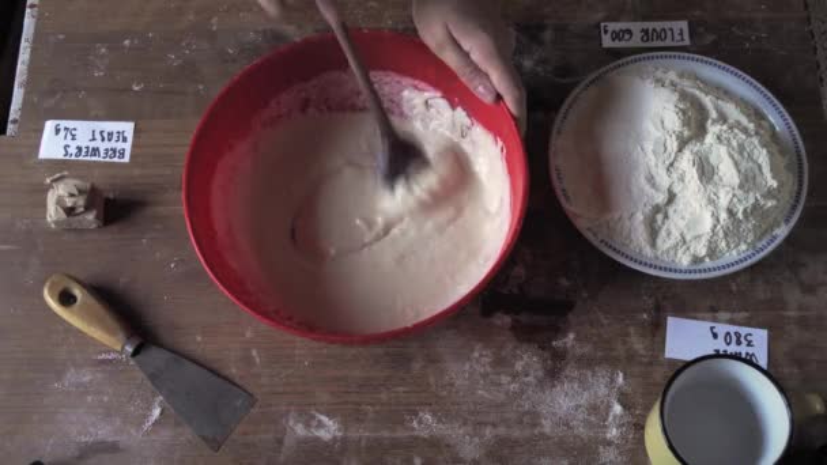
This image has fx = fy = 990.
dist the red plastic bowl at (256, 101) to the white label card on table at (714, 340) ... 448 mm
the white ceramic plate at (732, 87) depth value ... 888 mm
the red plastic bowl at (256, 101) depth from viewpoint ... 884 mm
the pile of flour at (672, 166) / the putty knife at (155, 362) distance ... 468 mm
